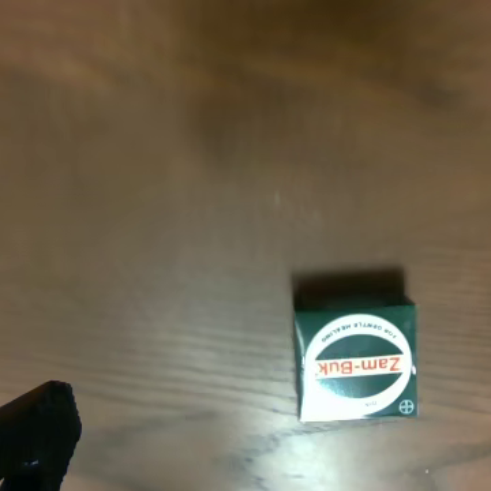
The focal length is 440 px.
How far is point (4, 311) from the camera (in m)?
0.244
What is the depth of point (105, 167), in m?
0.232
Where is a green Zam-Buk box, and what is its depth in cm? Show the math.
Pixel: (356, 341)
Edges: (297, 366), (416, 360)
Size in the image = √((416 - 297)² + (366 - 360)²) = 119 px
True size ≈ 6.1 cm
Depth = focal length · true size / size in the image = 440 · 6.1 / 119 = 22.6 cm
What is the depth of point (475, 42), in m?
0.225
